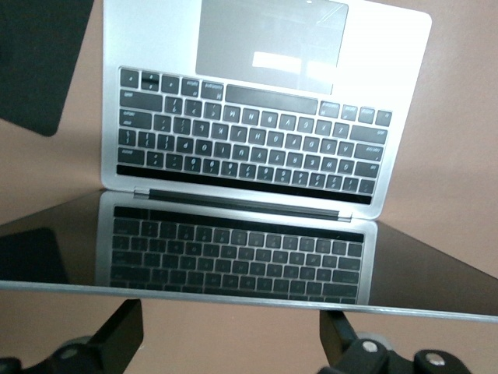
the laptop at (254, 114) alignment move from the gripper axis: right: 1.3 cm, up: 12.4 cm
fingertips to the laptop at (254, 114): 19.2 cm
